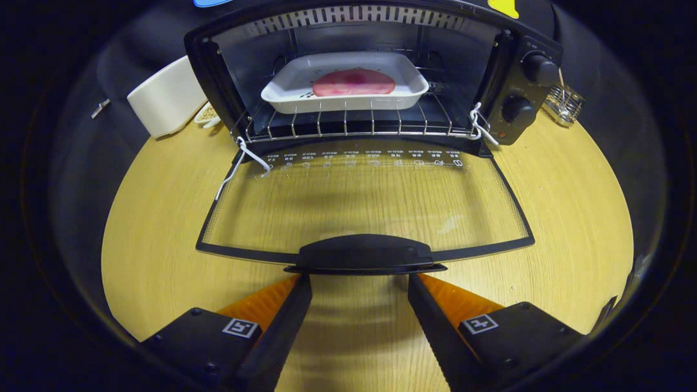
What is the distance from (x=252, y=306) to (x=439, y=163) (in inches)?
8.88

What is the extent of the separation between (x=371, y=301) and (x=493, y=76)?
24.5 cm

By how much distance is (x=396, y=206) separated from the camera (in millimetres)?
194

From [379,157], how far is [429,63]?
0.707 feet

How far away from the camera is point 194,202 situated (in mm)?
216

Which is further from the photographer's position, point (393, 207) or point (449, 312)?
point (393, 207)

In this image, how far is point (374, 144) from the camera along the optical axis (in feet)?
0.77

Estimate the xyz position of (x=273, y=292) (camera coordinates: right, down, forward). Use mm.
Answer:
(-49, 71, 117)

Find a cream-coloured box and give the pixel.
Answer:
(162,97)

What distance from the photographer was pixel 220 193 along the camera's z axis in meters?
0.22

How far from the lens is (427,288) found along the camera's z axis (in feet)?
0.38

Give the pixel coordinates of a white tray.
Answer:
(343, 102)

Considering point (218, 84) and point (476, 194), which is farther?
point (476, 194)

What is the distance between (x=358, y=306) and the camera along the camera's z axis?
0.15m

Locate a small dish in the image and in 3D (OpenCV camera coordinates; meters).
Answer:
[207, 114], at (-0.267, -0.172, 0.301)

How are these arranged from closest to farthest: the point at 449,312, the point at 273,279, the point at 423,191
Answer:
the point at 449,312 < the point at 273,279 < the point at 423,191

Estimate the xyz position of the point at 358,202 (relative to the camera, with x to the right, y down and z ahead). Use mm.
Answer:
(10, 7, 198)

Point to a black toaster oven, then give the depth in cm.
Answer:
[522,90], 11.9 cm

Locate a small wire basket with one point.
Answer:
[564,103]

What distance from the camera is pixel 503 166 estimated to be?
208 millimetres

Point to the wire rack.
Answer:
(355, 124)

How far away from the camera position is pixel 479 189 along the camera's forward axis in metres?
0.20

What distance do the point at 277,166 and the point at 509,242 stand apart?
0.27 meters
